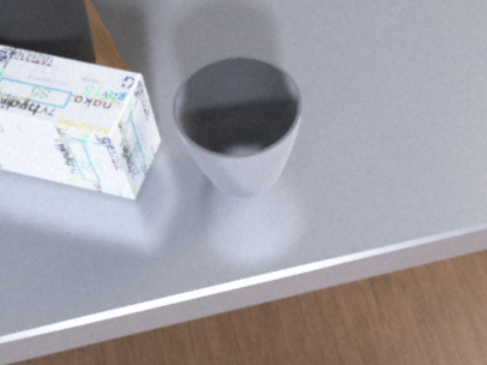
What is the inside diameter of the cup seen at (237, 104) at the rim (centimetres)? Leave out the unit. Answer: 5.4
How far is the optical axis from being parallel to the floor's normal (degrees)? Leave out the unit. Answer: 32
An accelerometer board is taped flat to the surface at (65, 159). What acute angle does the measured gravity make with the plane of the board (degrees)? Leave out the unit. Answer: 0
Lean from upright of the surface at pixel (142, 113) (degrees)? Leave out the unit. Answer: 0
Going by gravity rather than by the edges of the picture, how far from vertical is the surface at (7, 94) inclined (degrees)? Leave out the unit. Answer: 90
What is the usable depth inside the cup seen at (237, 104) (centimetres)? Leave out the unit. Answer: 4.8
